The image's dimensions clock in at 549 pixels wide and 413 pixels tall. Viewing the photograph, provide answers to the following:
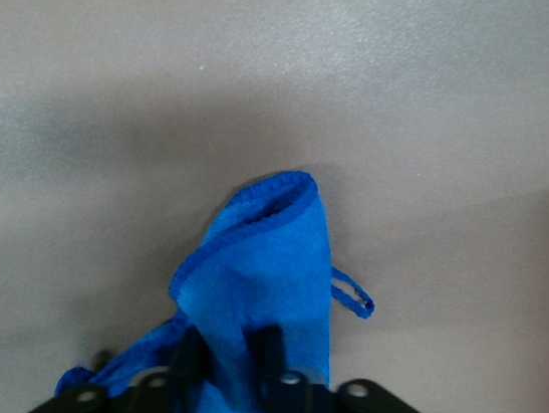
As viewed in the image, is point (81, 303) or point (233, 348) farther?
point (81, 303)

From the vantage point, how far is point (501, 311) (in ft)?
0.570

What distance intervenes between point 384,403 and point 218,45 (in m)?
0.125

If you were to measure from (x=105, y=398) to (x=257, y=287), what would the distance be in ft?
0.184

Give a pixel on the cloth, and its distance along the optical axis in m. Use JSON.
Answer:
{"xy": [259, 266], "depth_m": 0.132}

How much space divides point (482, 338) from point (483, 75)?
0.113 metres

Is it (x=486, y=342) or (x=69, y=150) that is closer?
(x=69, y=150)

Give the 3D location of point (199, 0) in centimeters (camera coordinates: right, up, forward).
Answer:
(-2.6, 7.1, 13.3)

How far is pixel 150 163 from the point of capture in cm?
14.9

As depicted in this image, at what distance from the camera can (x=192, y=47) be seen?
13.8 cm

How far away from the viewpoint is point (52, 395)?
0.580ft

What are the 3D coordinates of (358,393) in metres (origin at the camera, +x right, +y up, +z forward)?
(0.023, -0.052, 0.108)

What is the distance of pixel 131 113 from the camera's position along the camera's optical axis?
0.469 ft

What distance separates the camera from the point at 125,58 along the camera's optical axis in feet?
0.451

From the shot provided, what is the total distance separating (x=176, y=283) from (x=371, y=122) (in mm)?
93

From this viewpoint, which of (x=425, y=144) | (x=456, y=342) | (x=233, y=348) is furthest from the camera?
(x=456, y=342)

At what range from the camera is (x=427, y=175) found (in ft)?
0.508

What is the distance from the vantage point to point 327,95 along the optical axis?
0.145 metres
